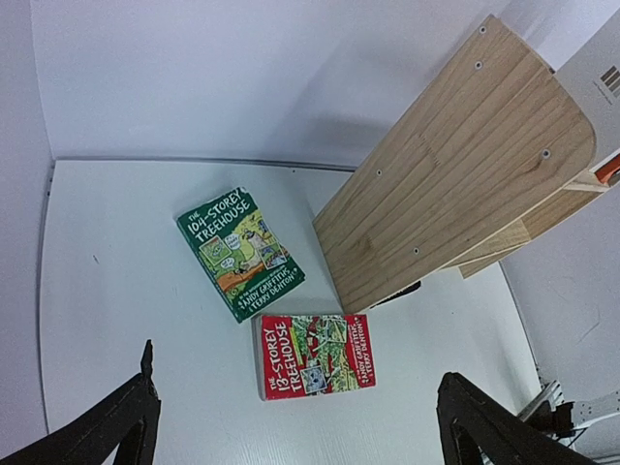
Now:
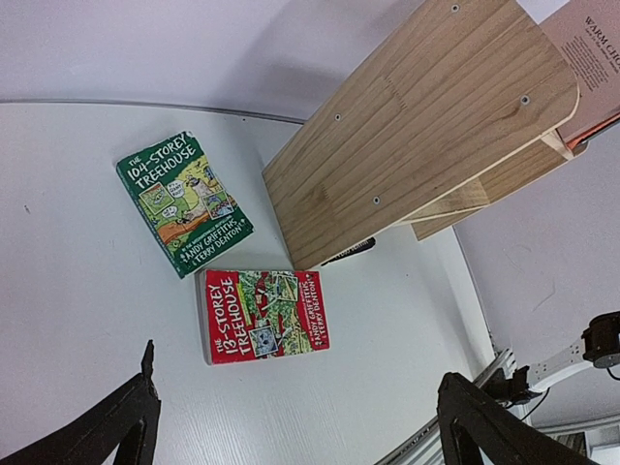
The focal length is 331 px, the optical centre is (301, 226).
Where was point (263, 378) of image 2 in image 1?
[313, 413]
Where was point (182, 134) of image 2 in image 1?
[237, 190]
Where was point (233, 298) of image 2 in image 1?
[287, 341]
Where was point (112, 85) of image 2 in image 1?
[169, 144]
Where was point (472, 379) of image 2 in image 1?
[516, 412]
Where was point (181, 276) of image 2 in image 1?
[239, 321]
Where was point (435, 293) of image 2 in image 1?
[481, 329]
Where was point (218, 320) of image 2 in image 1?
[272, 360]
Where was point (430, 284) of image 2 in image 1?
[476, 321]
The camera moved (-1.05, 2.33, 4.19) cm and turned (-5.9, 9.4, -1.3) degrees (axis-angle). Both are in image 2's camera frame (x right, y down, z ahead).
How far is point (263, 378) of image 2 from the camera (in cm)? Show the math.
Match in image 1: (313, 413)
Lens distortion: too large to triangulate
Estimated depth ≈ 44.2 cm
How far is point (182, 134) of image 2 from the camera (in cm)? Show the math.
Match in image 1: (237, 190)
Lens distortion: too large to triangulate
Estimated depth ≈ 48.5 cm
